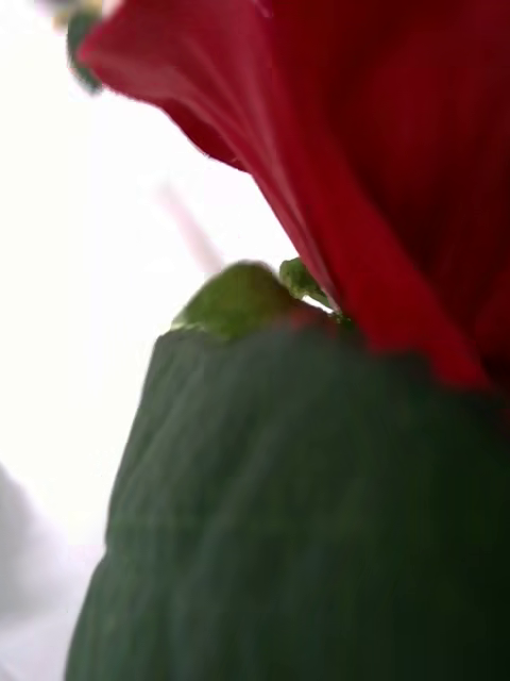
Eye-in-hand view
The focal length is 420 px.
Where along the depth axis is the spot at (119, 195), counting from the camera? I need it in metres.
about 0.283 m
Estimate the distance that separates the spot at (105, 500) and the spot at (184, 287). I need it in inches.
about 6.6 in
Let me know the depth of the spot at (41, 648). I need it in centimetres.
about 31.9 cm
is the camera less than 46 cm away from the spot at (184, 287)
yep
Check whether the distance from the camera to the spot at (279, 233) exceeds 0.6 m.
nope
